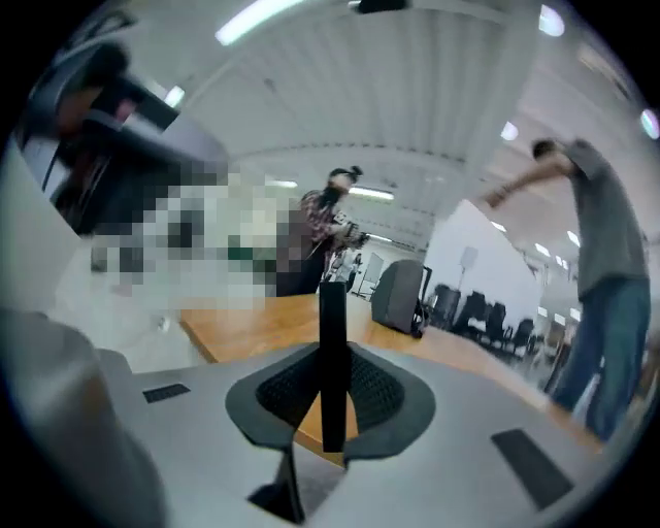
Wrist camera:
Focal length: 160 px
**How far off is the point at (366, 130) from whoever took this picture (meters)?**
1.86 m

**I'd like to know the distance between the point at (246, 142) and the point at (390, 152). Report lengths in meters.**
2.98 m

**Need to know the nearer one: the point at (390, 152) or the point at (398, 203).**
the point at (390, 152)

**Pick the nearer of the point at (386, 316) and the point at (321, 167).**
the point at (386, 316)

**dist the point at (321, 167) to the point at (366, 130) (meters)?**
1.46 m

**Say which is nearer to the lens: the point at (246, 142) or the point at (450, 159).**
the point at (450, 159)

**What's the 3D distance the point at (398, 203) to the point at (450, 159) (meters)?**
1.93 m

